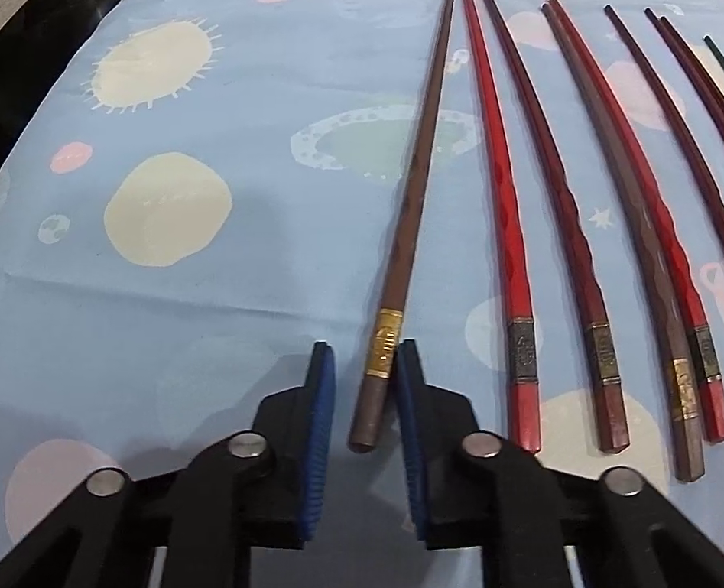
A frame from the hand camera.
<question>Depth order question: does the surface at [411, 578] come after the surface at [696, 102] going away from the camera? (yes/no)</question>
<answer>No</answer>
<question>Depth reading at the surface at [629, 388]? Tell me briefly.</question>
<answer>126 mm, roughly.</answer>
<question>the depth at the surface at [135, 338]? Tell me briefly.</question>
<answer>Looks like 132 mm.</answer>
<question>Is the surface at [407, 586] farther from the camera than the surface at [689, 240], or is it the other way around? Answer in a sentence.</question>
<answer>The farther one is the surface at [689, 240].</answer>
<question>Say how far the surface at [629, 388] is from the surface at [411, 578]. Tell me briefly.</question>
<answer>About 84 mm apart.</answer>
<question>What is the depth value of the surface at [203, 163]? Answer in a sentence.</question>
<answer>The camera is 161 mm from the surface at [203, 163].</answer>
